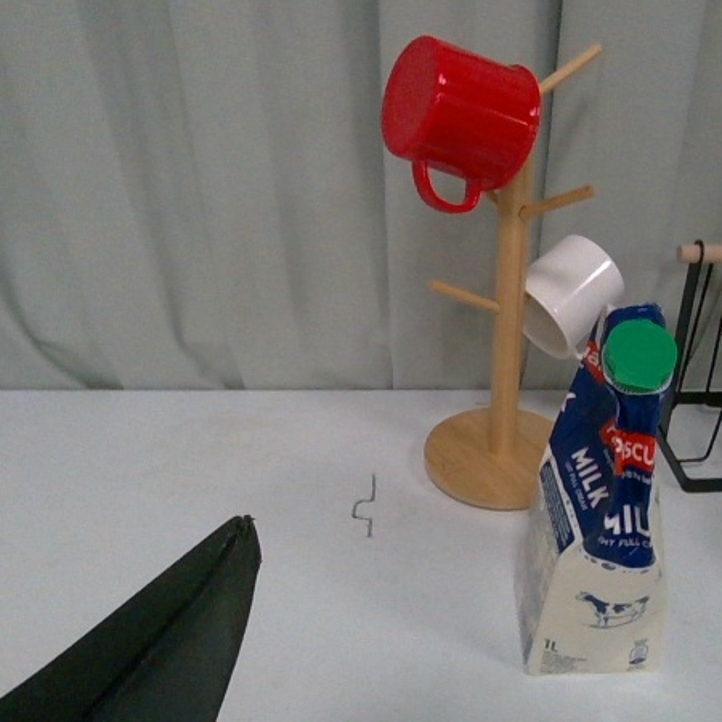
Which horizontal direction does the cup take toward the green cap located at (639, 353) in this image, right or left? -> Right.
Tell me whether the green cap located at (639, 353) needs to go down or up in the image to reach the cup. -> Up.
